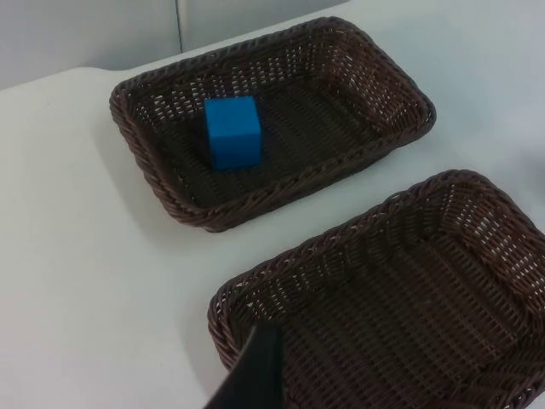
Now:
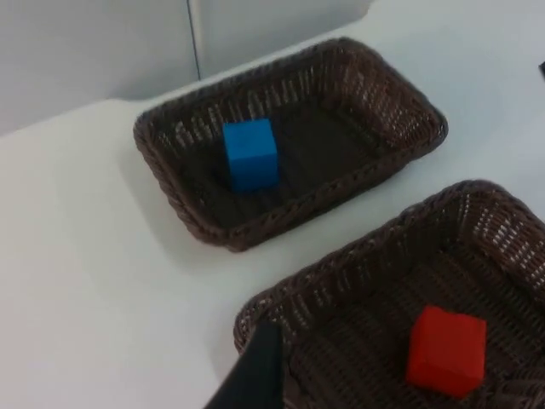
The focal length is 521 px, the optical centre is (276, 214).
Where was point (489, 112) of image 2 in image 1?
[476, 101]
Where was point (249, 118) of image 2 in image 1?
[232, 95]
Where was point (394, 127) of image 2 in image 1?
[381, 112]
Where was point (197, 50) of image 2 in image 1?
[180, 21]
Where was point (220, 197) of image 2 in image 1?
[199, 175]
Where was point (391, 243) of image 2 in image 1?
[373, 230]
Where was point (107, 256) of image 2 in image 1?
[78, 232]
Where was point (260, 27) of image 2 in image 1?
[247, 1]
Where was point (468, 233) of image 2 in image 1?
[451, 223]
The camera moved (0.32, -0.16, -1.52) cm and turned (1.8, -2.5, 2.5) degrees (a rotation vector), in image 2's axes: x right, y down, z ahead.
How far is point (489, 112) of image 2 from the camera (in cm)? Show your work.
In image 1: (476, 101)
Lens distortion: small
Without the rotation = (476, 101) rotated by (-1.8, 2.5, -2.5) degrees = (496, 107)
Disparity in x = 496 - 489 = 7 px, too small to triangulate
Estimated depth ≈ 65.8 cm
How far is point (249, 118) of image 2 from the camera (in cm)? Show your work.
In image 1: (232, 95)
Lens distortion: small
Without the rotation = (232, 95) rotated by (-1.8, 2.5, -2.5) degrees = (250, 114)
Disparity in y = 114 - 118 = -4 px, too small to triangulate
Estimated depth ≈ 60.7 cm
